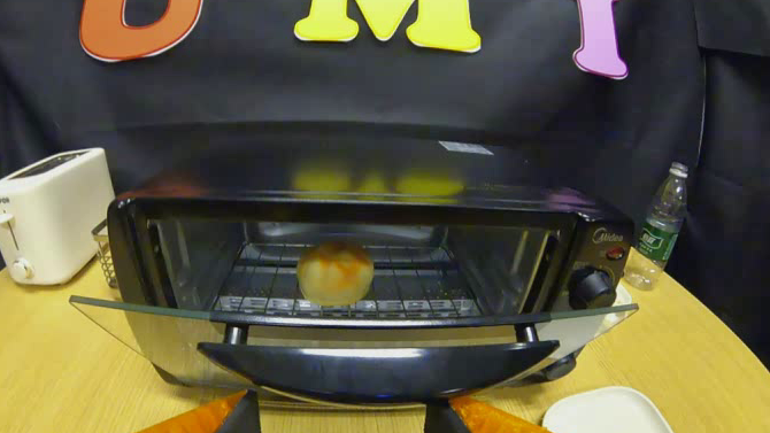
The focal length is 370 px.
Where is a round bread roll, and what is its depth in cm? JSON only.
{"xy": [337, 272], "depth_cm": 28.0}
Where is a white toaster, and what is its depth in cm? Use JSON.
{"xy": [48, 214], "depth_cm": 32.1}
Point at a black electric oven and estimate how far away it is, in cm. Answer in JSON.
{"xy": [368, 215], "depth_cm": 16.8}
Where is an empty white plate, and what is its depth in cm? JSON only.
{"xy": [609, 418], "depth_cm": 21.8}
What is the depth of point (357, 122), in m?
0.57
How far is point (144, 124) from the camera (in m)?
0.53
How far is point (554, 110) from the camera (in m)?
0.58
